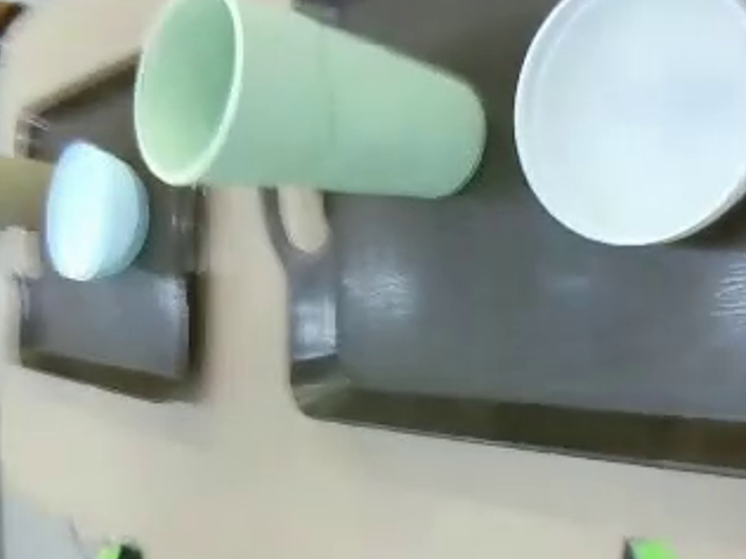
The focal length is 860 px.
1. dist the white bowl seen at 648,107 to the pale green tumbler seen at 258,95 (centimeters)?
The white bowl seen at 648,107 and the pale green tumbler seen at 258,95 are 16.7 cm apart.
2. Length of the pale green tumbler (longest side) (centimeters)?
Lengthwise, the pale green tumbler comes in at around 17.2 cm.
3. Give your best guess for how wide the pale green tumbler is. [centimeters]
The estimated width of the pale green tumbler is 7.4 cm.
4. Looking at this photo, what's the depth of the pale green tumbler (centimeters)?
The picture puts the pale green tumbler at a depth of 33.3 cm.
